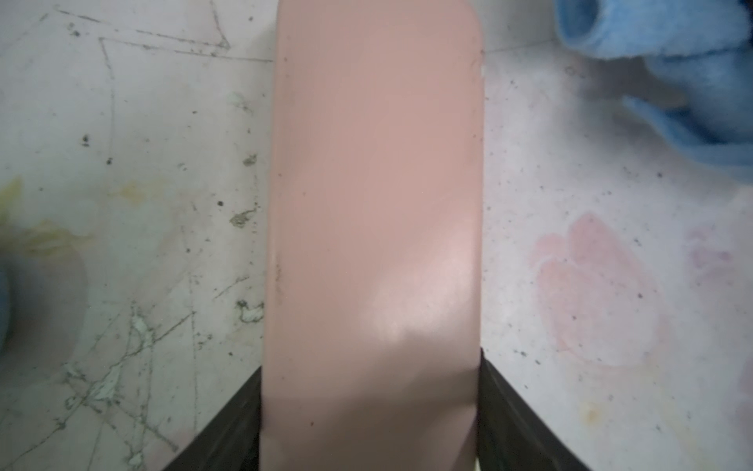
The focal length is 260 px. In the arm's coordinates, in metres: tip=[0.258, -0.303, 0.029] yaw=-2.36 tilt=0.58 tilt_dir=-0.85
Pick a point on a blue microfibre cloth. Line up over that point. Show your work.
Blue microfibre cloth: pixel (605, 28)
Spot straight below the gripper: (372, 379)
Offset right in the picture ~ 0.067 m
Offset up in the picture ~ 0.103 m
Picture right, in the arm's axes = (cos(yaw), sin(yaw)) = (cos(-2.36), sin(-2.36)) = (-0.710, -0.704)
Picture up, in the arm's axes = (-sin(yaw), cos(yaw)) = (0.704, -0.710)
Move = offset right * picture right + offset up * picture up = 0.067 * (-0.710, -0.704) + 0.103 * (0.704, -0.710) = (0.025, -0.120) m
New position = tip + move = (0.258, -0.303) + (0.025, -0.120) = (0.283, -0.423) m
Distance to move = sqrt(0.025**2 + (-0.120)**2) = 0.123 m
Already lined up (within 0.02 m)? 0.123 >= 0.02, so no
